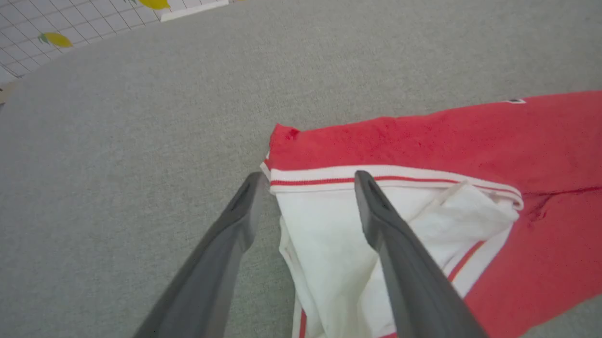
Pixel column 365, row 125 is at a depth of 8in.
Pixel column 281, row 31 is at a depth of 11in.
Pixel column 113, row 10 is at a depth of 27in.
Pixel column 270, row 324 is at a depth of 6in.
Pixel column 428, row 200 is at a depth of 6in.
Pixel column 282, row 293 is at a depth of 6in.
